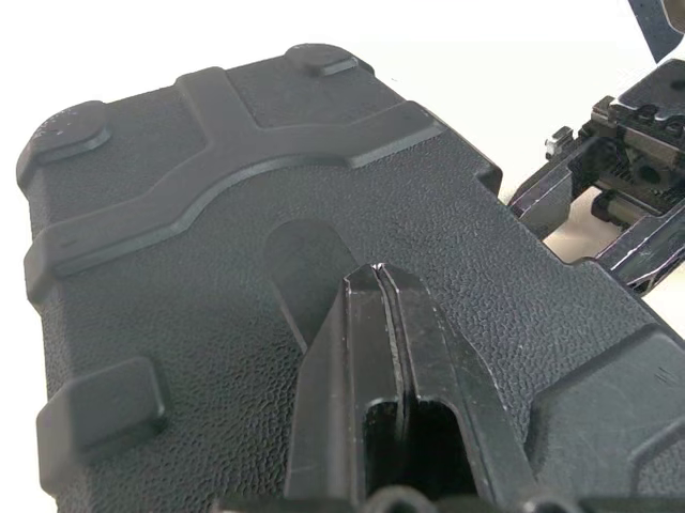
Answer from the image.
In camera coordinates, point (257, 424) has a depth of 8.7cm.
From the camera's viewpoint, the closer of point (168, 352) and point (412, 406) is point (412, 406).
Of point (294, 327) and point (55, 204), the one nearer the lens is point (294, 327).
